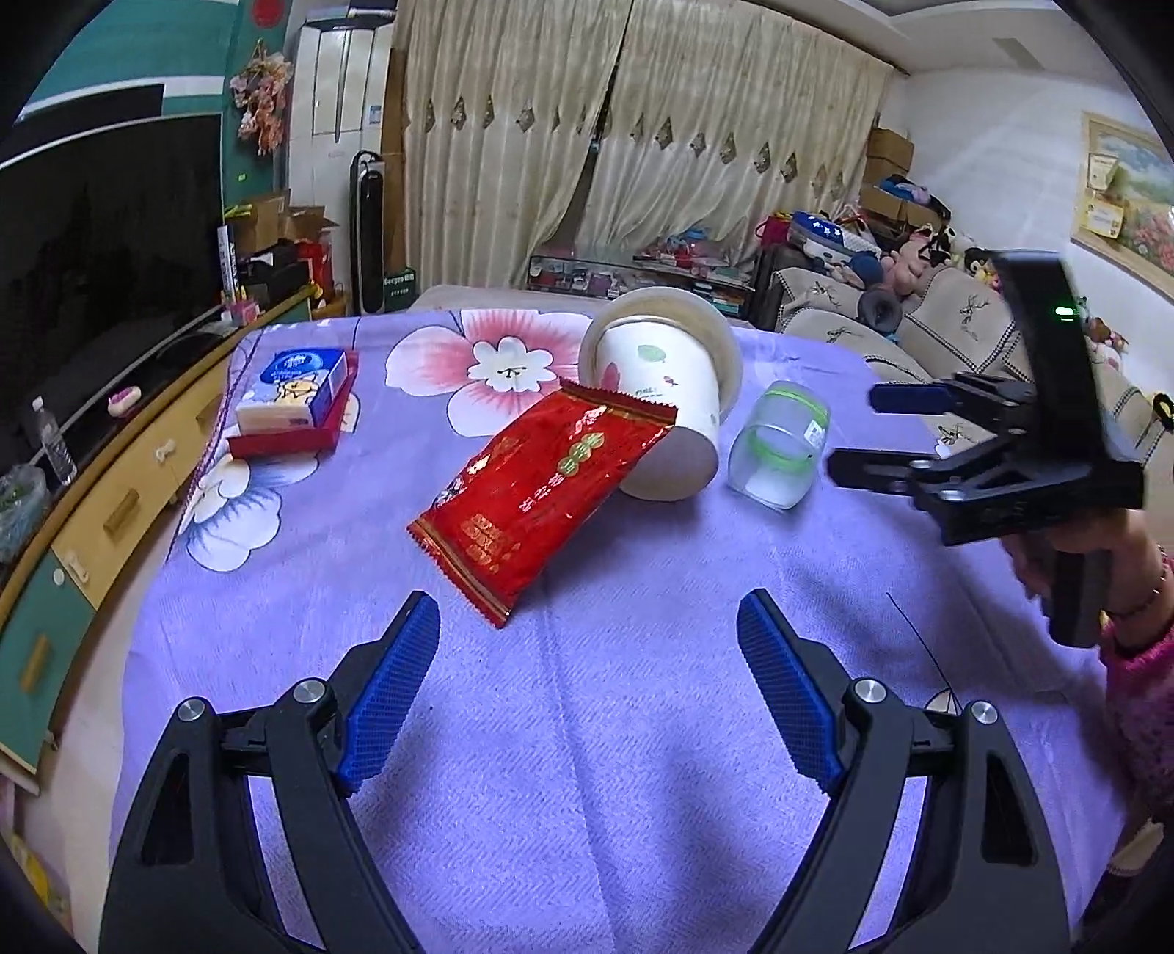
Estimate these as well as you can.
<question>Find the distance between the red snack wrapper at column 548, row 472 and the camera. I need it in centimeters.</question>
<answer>about 18.5 cm</answer>
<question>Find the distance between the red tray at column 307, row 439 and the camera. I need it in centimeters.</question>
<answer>about 21.1 cm</answer>
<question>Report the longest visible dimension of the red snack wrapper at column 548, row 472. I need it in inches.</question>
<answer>about 4.1 in</answer>
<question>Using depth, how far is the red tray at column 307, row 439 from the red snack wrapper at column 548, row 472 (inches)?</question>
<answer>about 5.4 in</answer>
